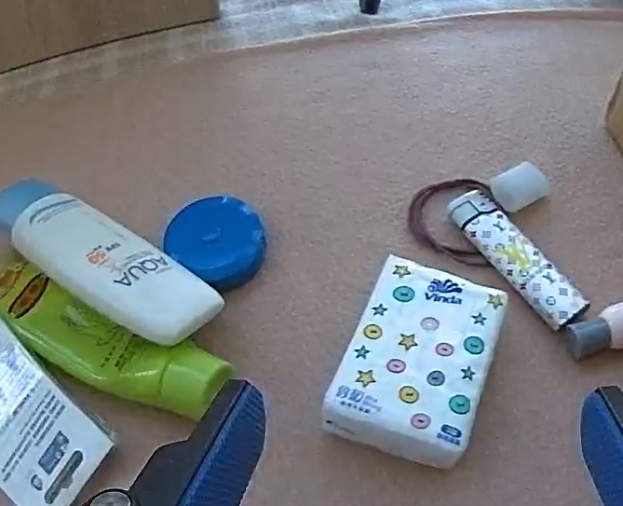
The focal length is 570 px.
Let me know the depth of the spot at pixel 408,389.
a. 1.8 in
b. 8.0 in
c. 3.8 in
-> b.
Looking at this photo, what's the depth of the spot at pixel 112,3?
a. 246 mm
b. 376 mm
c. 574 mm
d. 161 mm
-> b.
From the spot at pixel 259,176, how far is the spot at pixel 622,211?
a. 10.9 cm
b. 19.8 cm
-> b.
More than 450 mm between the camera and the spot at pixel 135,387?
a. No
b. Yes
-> a.
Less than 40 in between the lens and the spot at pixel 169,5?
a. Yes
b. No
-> a.
